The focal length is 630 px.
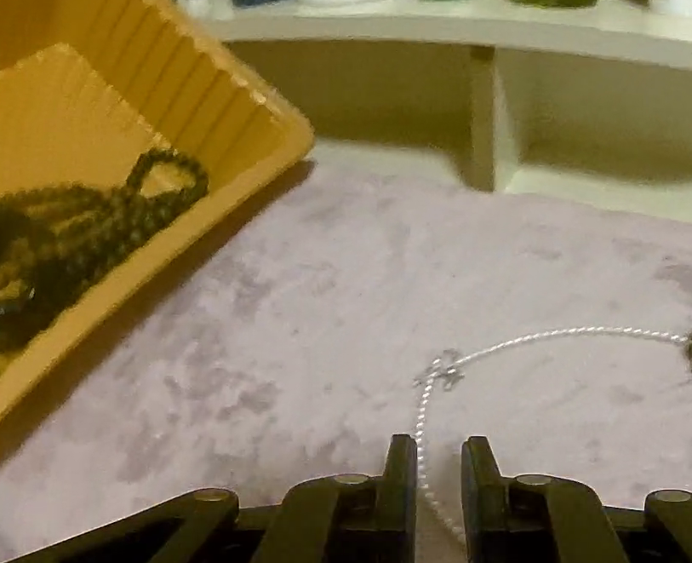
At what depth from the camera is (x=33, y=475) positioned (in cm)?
20.3

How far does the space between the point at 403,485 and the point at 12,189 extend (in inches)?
11.59

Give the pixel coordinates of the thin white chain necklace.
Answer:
(618, 345)

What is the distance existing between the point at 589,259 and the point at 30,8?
0.34 metres

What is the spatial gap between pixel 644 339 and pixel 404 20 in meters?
0.19

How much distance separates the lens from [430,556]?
16.4 centimetres

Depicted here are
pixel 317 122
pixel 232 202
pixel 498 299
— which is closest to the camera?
pixel 498 299

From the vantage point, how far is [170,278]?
0.29m

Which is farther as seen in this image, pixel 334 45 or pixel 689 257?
pixel 334 45

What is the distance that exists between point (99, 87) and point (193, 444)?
0.845 ft

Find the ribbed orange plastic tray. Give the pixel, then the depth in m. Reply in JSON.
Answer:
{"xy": [235, 84], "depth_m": 0.342}

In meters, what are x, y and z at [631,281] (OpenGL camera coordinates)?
(0.119, 0.000, -0.250)

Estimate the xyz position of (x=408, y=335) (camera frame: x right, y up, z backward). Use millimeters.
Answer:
(24, -20, -242)

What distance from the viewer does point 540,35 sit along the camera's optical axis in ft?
0.86

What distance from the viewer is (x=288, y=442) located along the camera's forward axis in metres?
0.20

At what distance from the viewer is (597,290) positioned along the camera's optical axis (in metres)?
0.25

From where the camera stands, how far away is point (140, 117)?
0.37m

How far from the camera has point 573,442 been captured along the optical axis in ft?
0.61

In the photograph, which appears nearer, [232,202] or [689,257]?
[689,257]
